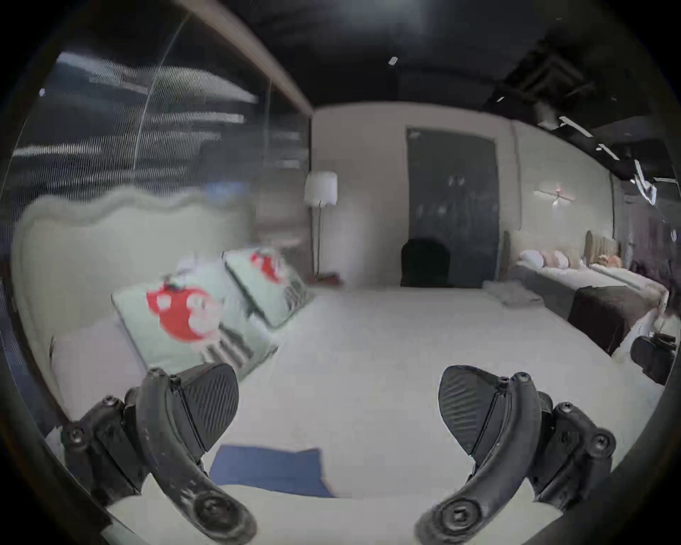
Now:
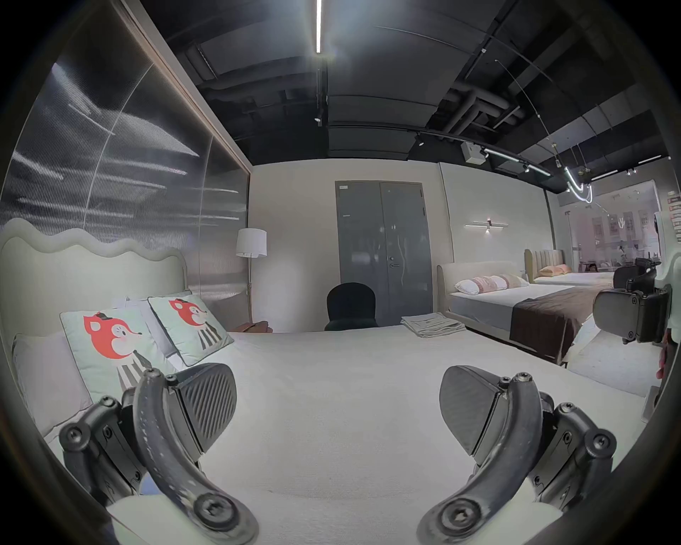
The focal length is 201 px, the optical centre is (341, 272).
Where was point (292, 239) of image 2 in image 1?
[360, 187]
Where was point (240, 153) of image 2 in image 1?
[300, 94]
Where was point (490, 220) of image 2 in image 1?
[558, 191]
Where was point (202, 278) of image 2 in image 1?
[270, 227]
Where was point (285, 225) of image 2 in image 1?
[352, 171]
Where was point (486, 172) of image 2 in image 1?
[558, 139]
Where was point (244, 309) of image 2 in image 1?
[308, 257]
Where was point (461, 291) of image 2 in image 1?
[525, 261]
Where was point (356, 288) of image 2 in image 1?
[430, 245]
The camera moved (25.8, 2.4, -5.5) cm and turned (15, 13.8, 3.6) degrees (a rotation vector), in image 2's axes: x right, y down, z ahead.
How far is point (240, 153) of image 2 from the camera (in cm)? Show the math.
Same point in image 1: (300, 94)
Lens distortion: too large to triangulate
Depth ≈ 228.0 cm
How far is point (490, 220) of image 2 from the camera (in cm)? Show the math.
Same point in image 1: (558, 191)
Lens distortion: too large to triangulate
Depth ≈ 300.5 cm
